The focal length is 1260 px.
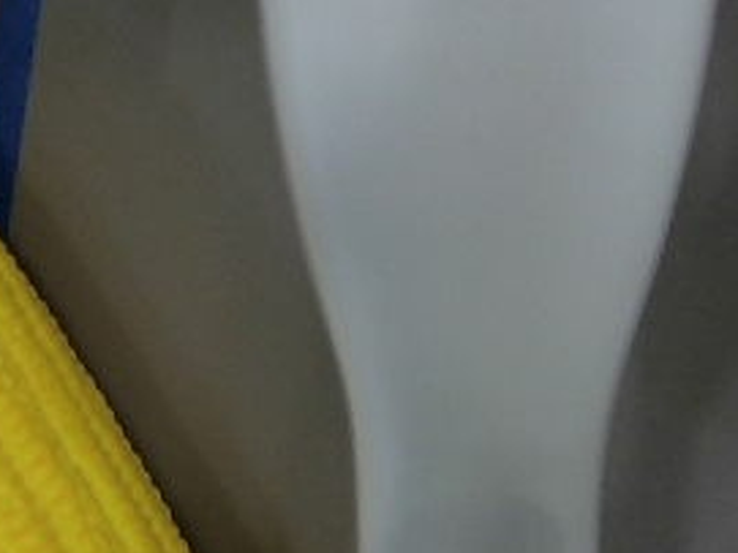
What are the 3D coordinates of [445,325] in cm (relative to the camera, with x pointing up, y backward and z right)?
(-0.5, -13.9, 0.8)

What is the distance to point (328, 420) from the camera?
0.24 metres

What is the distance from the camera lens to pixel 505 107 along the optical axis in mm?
131

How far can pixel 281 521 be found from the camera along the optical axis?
252mm

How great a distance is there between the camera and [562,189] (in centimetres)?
13.4

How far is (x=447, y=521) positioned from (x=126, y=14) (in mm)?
120

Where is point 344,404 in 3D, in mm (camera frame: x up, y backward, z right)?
(-23, -232, -5)

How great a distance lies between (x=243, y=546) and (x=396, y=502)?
0.408 ft

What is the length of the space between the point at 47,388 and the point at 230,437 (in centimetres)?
3.7

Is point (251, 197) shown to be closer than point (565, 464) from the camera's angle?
No

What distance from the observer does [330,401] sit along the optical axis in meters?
0.23

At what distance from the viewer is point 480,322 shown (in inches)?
5.45

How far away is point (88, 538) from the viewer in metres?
0.24

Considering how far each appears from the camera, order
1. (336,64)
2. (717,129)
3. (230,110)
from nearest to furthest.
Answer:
(336,64)
(717,129)
(230,110)

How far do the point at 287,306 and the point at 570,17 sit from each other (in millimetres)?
113

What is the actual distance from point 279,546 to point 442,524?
0.388 ft

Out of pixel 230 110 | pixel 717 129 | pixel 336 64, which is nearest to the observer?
pixel 336 64

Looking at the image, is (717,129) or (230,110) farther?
(230,110)

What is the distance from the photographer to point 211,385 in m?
0.25

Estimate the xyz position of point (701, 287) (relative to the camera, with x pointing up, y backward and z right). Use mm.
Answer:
(-2, -189, 49)

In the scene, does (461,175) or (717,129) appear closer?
(461,175)

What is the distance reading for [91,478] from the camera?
0.24 meters
